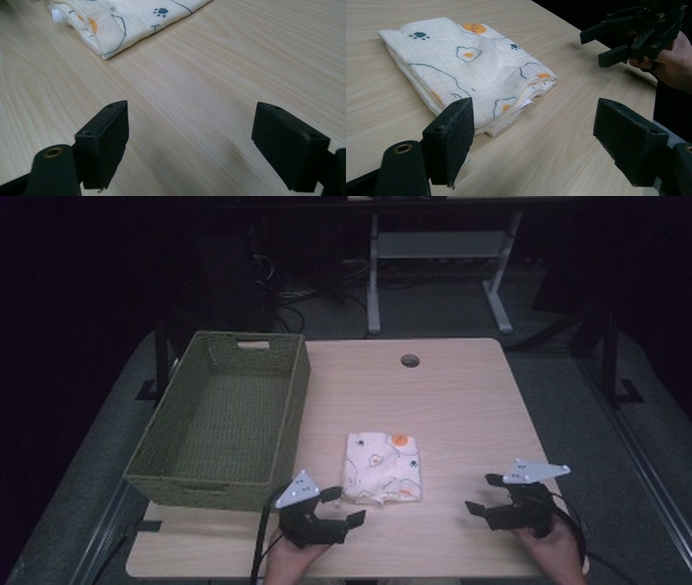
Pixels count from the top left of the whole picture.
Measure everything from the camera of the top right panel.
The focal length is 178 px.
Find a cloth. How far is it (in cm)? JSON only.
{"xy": [469, 69], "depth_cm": 17.1}
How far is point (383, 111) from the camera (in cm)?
13.2
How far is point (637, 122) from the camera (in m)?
0.070
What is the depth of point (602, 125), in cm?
9.0
